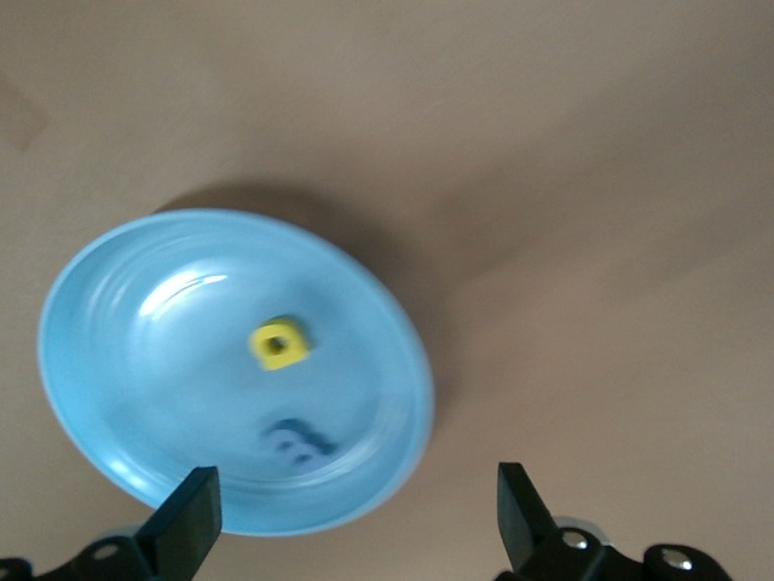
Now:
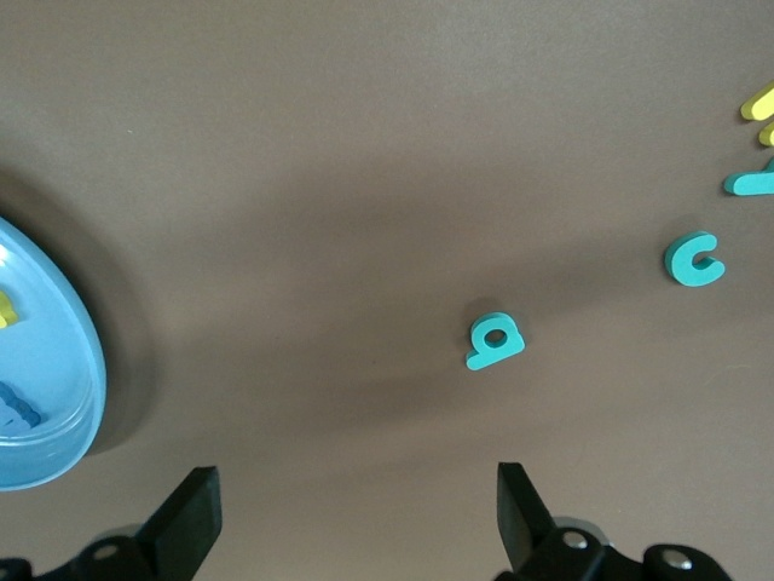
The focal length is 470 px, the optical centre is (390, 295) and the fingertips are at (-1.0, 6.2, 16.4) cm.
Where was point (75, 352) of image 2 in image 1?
[368, 373]
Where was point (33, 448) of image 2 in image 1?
[331, 482]
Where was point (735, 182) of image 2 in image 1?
out of view
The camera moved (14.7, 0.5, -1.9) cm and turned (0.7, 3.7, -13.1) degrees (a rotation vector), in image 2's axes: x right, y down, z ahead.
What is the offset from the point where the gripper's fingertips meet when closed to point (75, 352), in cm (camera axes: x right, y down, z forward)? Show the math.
Same point in image 1: (368, 373)
Lens distortion: small
Corrected for the turn = (368, 373) rotated by (-0.7, -3.7, 13.1) degrees = (320, 369)
Shift in x = 320 − 75 = 245 px
Pixels from centre = 320 − 390 = -70 px
Depth = (focal length × move right − pixels from centre × move ahead) ÷ shift = (470 × 14.7 − (-70) × (-1.9)) ÷ 245 = (6909 − 133) ÷ 245 = 6776 ÷ 245 = 27.7 cm
Right of the camera ≈ -18.8 cm
Down from the camera ≈ 3.4 cm
From the fingertips = (right, down, depth) − fingertips = (-18.8, 3.4, 27.7) − (-1.0, 6.2, 16.4) = (-17.8, -2.8, 11.3) cm
Between the fingers? no
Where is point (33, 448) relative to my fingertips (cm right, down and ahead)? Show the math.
Same point in image 1: (331, 482)
Lens distortion: small
Corrected for the turn = (331, 482) rotated by (-0.7, -3.7, 13.1) degrees = (257, 469)
Shift in x = 257 − 33 = 224 px
Pixels from centre = 257 − 390 = -133 px
Depth = (focal length × move right − pixels from centre × move ahead) ÷ shift = (470 × 14.7 − (-133) × (-1.9)) ÷ 224 = (6909 − 252.7) ÷ 224 = 6656.3 ÷ 224 = 29.7 cm
Right of the camera ≈ -22.9 cm
Down from the camera ≈ 9.8 cm
From the fingertips = (right, down, depth) − fingertips = (-22.9, 9.8, 29.7) − (-1.0, 6.2, 16.4) = (-21.9, 3.6, 13.3) cm
Between the fingers? no
